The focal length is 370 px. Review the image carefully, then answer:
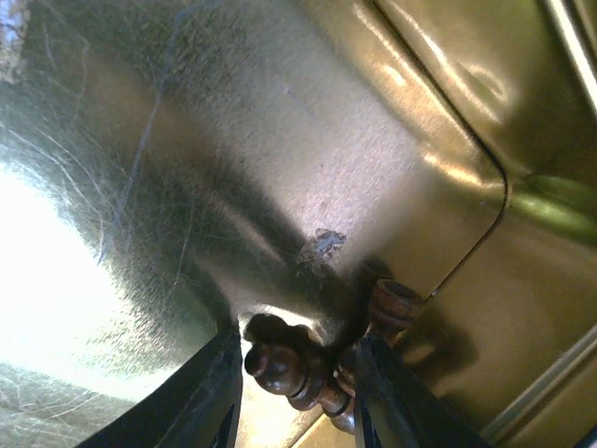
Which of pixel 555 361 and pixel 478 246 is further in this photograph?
pixel 478 246

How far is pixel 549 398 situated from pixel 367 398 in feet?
0.14

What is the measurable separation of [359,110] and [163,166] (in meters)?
0.04

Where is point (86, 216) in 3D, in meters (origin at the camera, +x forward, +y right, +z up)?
(0.074, -0.044, 0.001)

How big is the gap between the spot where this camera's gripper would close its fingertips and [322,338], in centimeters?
1.2

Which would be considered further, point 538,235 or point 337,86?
point 538,235

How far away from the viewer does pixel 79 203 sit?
2.87 inches

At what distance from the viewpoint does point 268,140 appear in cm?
8.0

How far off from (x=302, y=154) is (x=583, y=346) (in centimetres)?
8.0

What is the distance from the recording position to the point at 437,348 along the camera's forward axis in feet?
0.34

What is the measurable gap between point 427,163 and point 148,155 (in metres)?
0.07

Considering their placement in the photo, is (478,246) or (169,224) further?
(478,246)

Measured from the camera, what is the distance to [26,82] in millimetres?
62

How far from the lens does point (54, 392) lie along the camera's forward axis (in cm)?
8.9

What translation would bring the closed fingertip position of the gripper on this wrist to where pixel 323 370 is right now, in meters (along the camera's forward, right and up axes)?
(0.005, 0.005, -0.008)

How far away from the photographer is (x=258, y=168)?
82 mm

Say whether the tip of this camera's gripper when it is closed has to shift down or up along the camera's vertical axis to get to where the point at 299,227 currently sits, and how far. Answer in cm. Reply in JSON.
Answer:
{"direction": "up", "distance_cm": 3.1}

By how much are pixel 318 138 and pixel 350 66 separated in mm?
17

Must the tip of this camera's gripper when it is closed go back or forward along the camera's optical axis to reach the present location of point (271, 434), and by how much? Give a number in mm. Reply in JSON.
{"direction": "forward", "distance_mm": 25}

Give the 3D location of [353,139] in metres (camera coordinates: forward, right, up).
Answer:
(0.086, 0.013, 0.020)

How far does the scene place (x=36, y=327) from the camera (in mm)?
81

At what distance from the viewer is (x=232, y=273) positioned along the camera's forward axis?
0.09 meters

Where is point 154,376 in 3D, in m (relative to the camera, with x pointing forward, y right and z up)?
(0.096, -0.038, -0.041)

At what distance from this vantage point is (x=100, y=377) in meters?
0.09

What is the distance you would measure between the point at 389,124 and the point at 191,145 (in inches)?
1.83
